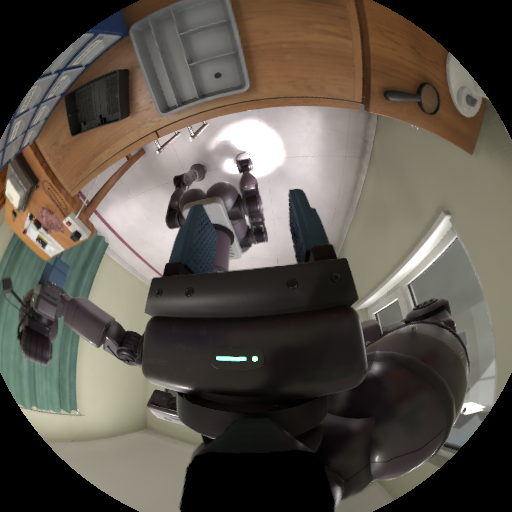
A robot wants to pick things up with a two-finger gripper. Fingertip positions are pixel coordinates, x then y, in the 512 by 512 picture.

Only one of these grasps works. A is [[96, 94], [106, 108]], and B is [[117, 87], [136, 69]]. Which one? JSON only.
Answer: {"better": "B", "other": "misses"}

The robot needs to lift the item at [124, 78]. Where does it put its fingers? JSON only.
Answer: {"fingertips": [[115, 83], [138, 89]]}

